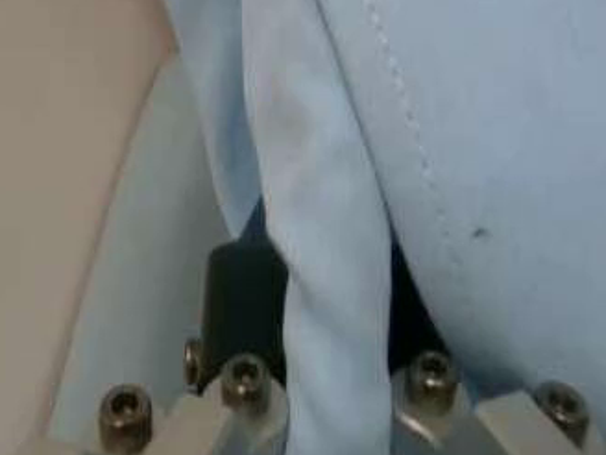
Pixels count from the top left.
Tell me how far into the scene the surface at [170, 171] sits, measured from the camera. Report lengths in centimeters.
70.3 cm

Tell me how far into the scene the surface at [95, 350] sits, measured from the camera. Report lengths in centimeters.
56.7 cm

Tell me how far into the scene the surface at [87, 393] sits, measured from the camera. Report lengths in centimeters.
54.7 cm

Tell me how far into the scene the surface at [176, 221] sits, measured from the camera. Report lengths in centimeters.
68.1 cm

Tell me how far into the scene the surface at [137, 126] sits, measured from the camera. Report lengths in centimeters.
72.6 cm

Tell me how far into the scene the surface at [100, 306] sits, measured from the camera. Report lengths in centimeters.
59.2 cm

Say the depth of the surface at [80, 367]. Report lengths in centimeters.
55.5 cm

